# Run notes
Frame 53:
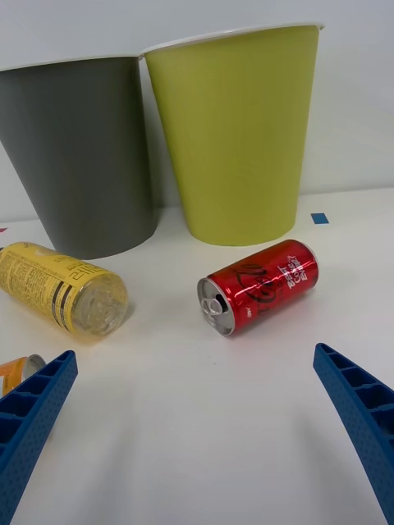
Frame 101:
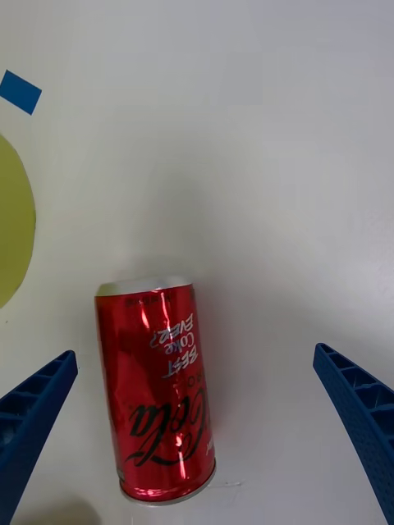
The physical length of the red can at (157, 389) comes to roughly 10.3 cm.
